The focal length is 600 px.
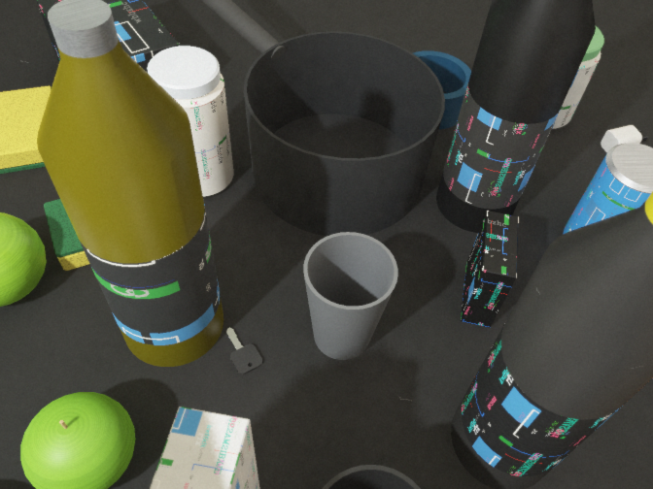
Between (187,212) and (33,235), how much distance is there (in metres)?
0.218

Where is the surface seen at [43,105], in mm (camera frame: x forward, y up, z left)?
(686, 155, 313)

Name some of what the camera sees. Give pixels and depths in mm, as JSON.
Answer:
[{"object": "box", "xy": [490, 269], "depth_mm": 503}, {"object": "plug", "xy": [621, 137], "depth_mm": 707}, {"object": "bottle", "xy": [588, 333], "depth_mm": 295}]

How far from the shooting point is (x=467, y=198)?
0.607m

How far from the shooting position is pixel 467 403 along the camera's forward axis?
1.493ft

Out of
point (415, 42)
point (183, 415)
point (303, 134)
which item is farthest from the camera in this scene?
point (415, 42)

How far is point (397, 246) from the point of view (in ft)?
2.045

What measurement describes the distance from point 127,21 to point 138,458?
482mm

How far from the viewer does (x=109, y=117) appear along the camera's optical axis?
33.3 cm

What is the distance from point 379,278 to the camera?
509 mm

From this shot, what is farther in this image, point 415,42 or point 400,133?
point 415,42

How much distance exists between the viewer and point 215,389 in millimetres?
520

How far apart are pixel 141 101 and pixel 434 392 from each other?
13.55 inches

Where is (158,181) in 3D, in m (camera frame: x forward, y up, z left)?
(0.362, 0.037, 0.099)

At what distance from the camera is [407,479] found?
1.219 feet

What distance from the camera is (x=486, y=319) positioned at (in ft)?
1.832

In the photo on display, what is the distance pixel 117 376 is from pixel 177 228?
0.629 ft
